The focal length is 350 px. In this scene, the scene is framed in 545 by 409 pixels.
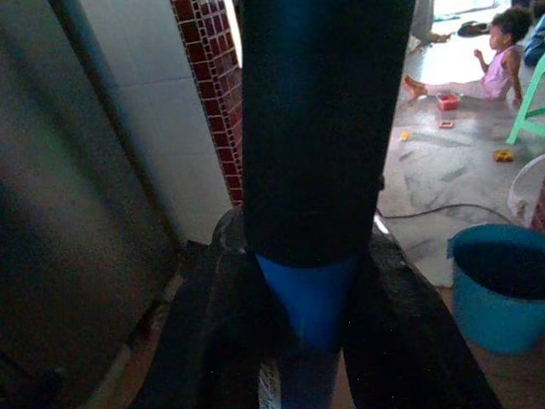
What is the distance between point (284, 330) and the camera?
70 millimetres

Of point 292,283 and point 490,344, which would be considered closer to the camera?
point 292,283

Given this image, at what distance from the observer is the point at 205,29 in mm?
884

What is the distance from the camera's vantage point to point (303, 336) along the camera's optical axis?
0.071 meters

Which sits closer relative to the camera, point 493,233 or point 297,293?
point 297,293

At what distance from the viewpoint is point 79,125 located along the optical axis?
3.096 ft

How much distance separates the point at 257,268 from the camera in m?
0.065

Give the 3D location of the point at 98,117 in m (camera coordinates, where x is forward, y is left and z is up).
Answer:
(1.002, 0.504, 0.239)

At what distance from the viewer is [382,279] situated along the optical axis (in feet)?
0.226

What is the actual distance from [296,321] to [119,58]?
114.1cm

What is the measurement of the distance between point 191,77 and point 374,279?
38.81 inches

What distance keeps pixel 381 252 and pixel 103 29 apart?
113.1cm

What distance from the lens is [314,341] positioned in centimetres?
7.3

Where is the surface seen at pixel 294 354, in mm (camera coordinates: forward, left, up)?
(72, -5, -32)

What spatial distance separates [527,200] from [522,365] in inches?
25.13

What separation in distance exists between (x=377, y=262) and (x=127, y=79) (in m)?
1.144

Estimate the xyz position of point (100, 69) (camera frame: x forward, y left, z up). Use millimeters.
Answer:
(1063, 529, 400)

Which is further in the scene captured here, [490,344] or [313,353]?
[490,344]

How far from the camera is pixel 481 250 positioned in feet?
3.222

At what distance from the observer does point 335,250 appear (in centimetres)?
6.6

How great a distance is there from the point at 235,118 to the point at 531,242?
0.884 m
